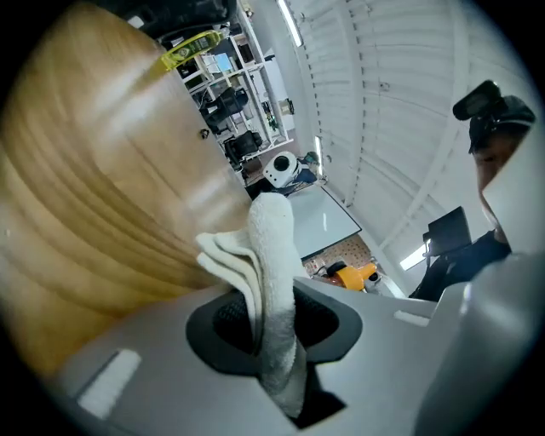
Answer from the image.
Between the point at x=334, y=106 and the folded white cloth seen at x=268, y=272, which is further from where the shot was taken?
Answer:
point at x=334, y=106
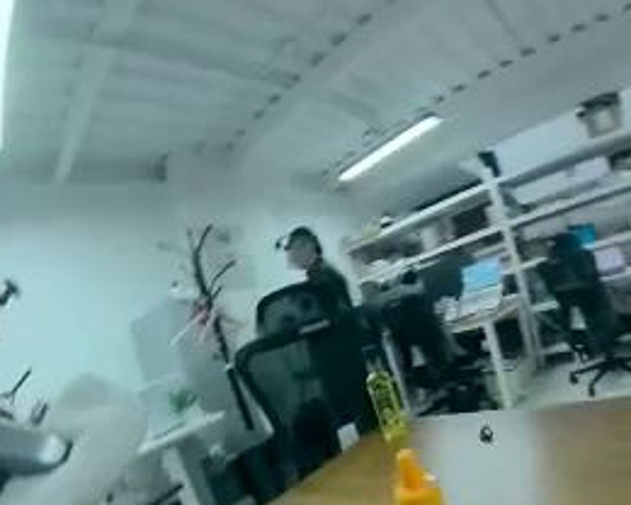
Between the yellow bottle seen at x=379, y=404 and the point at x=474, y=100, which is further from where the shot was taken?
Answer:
point at x=474, y=100
